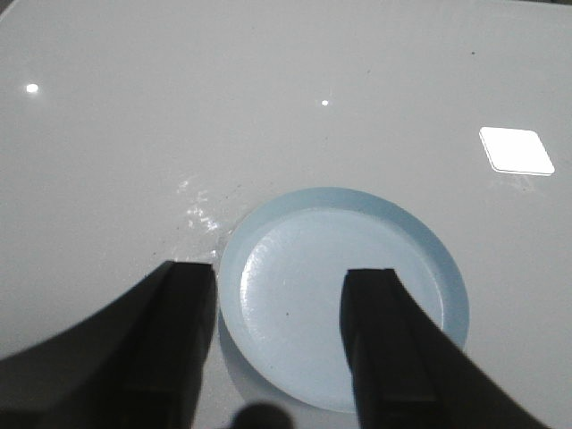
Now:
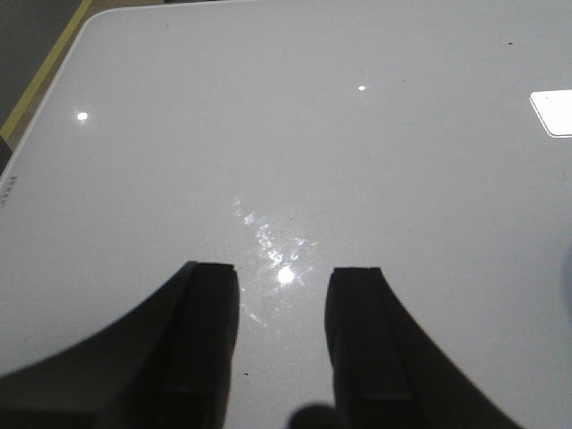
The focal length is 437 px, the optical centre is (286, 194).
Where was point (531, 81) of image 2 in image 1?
[483, 116]
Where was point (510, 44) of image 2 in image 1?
[468, 78]
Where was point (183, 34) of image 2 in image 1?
out of view
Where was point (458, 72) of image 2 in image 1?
[416, 97]
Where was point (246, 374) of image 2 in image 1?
hidden
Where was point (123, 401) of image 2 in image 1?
on the gripper
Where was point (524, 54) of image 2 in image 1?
[479, 91]
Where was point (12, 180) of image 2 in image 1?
out of view
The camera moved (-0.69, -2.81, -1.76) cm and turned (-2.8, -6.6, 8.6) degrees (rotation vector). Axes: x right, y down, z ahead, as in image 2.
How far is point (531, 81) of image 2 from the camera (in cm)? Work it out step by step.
In image 1: (483, 116)
Lens distortion: small
Corrected for the turn = (483, 116) rotated by (2.8, 6.6, -8.6) degrees = (533, 54)
Parallax in y = 54 − 81 = -27 px
Pixels from centre = 54 − 194 = -140 px
Depth = (focal length × move down − pixels from centre × move ahead) / parallax = (437 × (-2.81) − (-140) × (-1.76)) / (-27) = (-1227.97 − 246.4) / (-27) = -1474.37 / (-27) = 54.6 cm
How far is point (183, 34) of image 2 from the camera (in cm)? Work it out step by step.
In image 1: out of view, so can't triangulate
Depth by eye ≈ 68.4 cm
